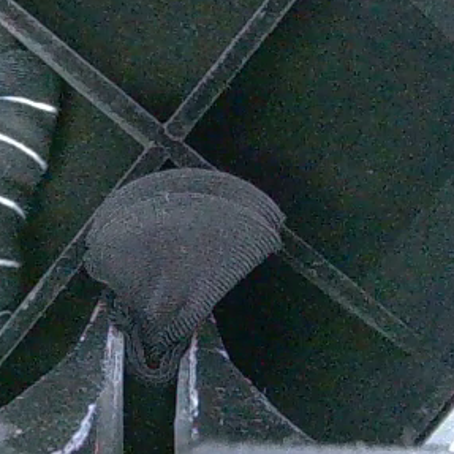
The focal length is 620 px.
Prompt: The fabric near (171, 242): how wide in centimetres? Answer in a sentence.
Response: I'd put it at 3.8cm.

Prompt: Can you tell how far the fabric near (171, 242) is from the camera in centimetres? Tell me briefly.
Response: 12.6cm from the camera.

